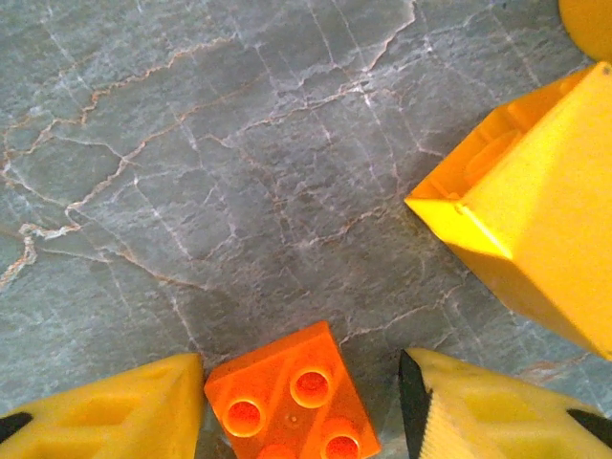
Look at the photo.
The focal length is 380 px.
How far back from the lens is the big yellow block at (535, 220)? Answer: ~2.3 inches
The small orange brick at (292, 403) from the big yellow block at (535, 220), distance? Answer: ~2.4 inches
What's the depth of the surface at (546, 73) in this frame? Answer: ~3.5 inches
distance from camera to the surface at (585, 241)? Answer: ~2.4 inches
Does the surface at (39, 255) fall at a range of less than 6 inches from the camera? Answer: yes
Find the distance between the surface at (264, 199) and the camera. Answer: ~3.6 inches
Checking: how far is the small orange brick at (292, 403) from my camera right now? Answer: ~3.3 inches
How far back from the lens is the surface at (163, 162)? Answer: ~3.5 inches
